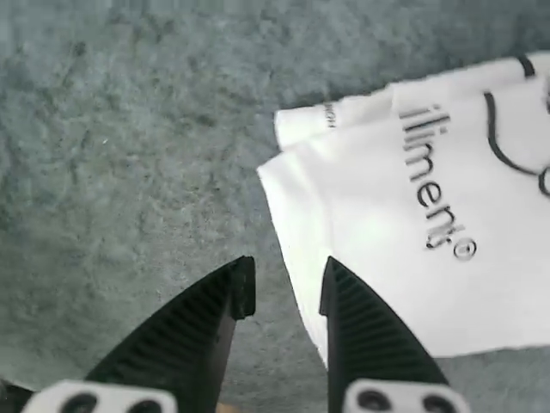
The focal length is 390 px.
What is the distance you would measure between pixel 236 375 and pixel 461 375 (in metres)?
0.149

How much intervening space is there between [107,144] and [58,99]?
0.030m

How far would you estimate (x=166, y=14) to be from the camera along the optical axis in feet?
0.557

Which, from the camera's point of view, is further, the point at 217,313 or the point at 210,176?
the point at 210,176

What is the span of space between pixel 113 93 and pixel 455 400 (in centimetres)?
18.2

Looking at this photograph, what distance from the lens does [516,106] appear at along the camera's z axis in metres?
0.173

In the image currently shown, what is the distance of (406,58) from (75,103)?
15.7 centimetres

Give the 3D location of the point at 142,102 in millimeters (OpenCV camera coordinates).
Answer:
(-67, -50, 186)

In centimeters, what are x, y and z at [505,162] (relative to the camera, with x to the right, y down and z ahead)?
(10.6, -2.1, 18.5)

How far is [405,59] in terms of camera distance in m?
0.177

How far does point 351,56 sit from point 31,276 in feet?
0.708

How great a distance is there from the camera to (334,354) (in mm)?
91

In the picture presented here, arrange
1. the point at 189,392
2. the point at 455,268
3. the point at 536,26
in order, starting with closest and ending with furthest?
the point at 189,392 < the point at 536,26 < the point at 455,268

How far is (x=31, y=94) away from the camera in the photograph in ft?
0.604

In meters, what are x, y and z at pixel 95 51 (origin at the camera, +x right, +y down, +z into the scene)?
(-0.085, -0.070, 0.176)

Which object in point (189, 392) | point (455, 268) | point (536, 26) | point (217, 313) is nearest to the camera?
point (189, 392)

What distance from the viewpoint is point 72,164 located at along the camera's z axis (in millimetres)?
199

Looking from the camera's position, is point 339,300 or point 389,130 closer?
point 339,300

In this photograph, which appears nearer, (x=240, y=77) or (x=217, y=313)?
(x=217, y=313)

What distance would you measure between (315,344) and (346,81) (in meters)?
0.157

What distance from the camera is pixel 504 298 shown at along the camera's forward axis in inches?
8.43

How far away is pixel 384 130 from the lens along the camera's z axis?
0.174 m

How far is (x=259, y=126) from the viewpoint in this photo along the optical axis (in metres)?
0.190
